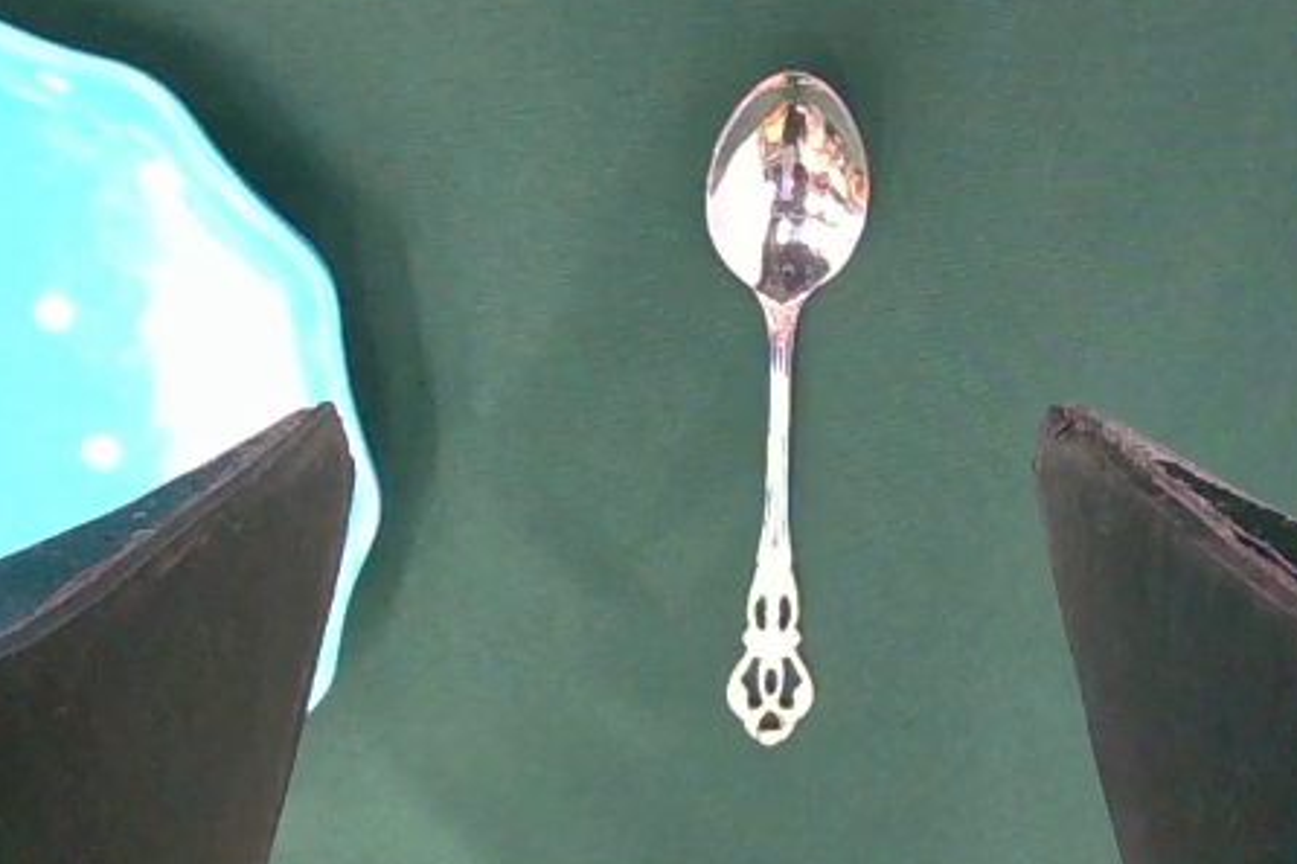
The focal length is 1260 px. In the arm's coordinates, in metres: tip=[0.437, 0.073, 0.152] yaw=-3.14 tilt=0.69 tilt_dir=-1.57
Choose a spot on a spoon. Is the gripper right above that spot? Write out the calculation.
Spoon: pixel (789, 173)
Where the gripper would land: (696, 247)
Gap right in the picture: about 0.019 m
Gap up in the picture: about 0.019 m
Picture right, in the arm's axes = (cos(yaw), sin(yaw)) = (cos(-3.14), sin(-3.14)) = (-1.000, -0.002)
Picture up, in the arm's axes = (-sin(yaw), cos(yaw)) = (0.002, -1.000)
Move = gap right * picture right + gap up * picture up = 0.019 * (-1.000, -0.002) + 0.019 * (0.002, -1.000) = (-0.019, -0.019) m
Target = tip + move = (0.437, 0.073) + (-0.019, -0.019) = (0.418, 0.054) m
Length of the move = sqrt((-0.019)^2 + (-0.019)^2) = 0.027 m
Lined up (within 0.02 m)? 0.027 >= 0.02, so no
